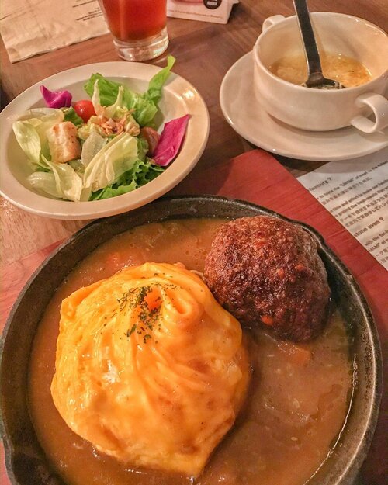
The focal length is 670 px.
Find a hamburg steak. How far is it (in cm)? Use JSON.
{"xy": [269, 276], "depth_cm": 40.7}
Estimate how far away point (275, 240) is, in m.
0.414
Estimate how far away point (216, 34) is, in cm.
64.6
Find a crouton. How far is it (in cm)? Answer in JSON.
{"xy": [64, 142], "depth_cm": 53.9}
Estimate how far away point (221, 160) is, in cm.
53.6
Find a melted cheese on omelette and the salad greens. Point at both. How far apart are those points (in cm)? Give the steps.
Melted cheese on omelette: pixel (149, 367), depth ≈ 39.2 cm
Salad greens: pixel (96, 140), depth ≈ 53.9 cm
Gap across the image ≈ 16.3 cm
Depth gap = 53.9 - 39.2 = 14.7 cm
Total distance = √(gap across the image² + depth gap²) = √(16.3² + 14.7²) = 21.9 cm
